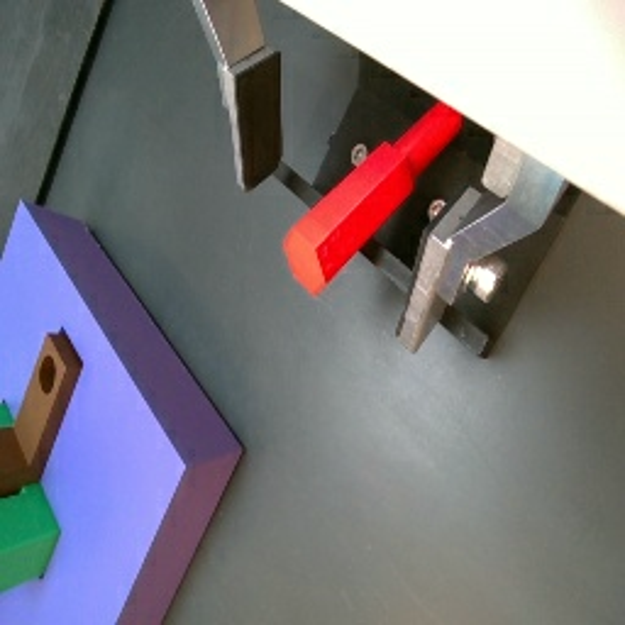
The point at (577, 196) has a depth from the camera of 160 mm.
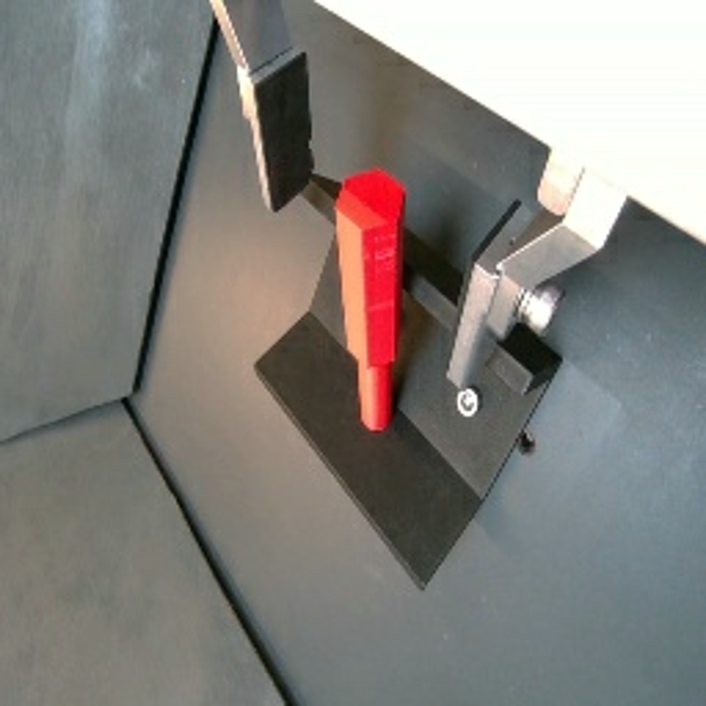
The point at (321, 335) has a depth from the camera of 238 mm.
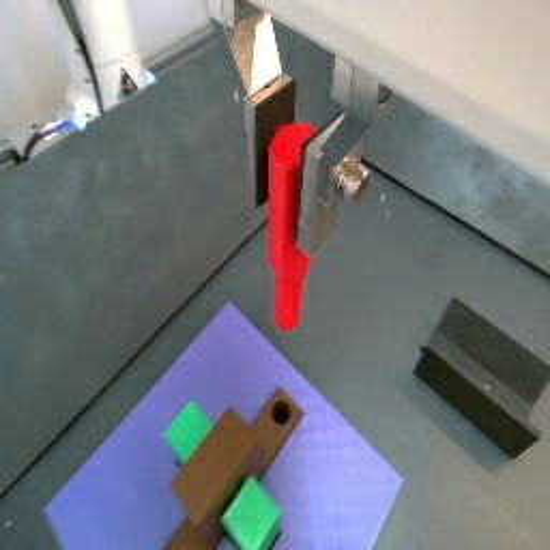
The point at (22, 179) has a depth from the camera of 359 mm.
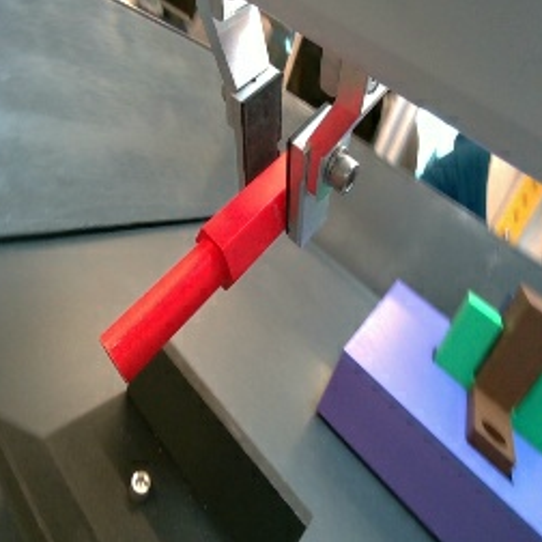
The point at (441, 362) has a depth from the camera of 321 mm.
